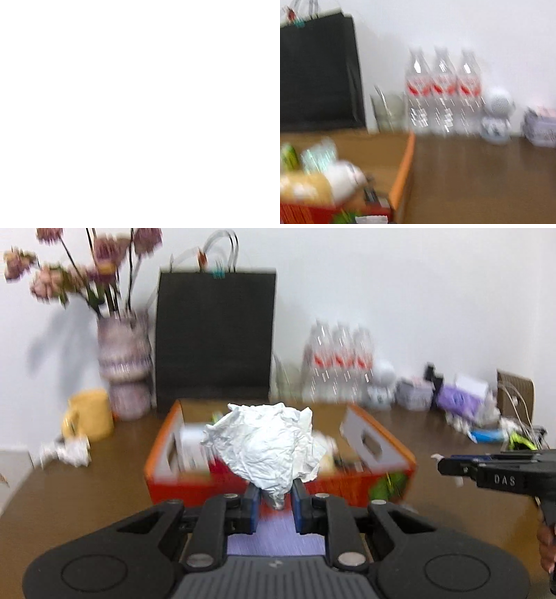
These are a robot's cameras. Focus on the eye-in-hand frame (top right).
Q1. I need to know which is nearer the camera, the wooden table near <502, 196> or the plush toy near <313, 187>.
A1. The plush toy.

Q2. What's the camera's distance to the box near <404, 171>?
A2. Roughly 28.3 centimeters.

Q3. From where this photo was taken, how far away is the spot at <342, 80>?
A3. Roughly 52.7 centimeters.

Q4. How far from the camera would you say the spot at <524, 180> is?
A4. Roughly 40.3 centimeters.

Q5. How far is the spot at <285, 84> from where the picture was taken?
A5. Roughly 53.5 centimeters.

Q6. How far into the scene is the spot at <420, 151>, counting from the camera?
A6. Roughly 52.5 centimeters.

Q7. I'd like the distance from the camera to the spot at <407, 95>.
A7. Roughly 60.0 centimeters.

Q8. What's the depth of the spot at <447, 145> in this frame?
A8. Roughly 56.3 centimeters.

